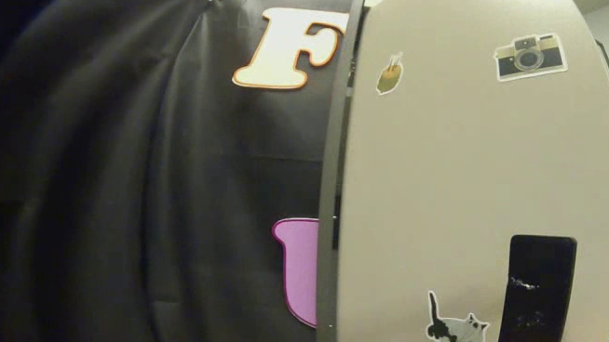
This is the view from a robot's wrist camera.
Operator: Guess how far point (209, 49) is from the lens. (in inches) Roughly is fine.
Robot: 27 in
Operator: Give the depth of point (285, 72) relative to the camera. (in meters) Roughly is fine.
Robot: 0.66 m
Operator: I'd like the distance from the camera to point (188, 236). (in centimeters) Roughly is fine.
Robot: 60 cm
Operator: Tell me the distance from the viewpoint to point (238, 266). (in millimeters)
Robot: 603 mm
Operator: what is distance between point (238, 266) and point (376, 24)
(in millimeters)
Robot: 560 mm
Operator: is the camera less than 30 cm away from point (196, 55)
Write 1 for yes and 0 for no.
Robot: 0
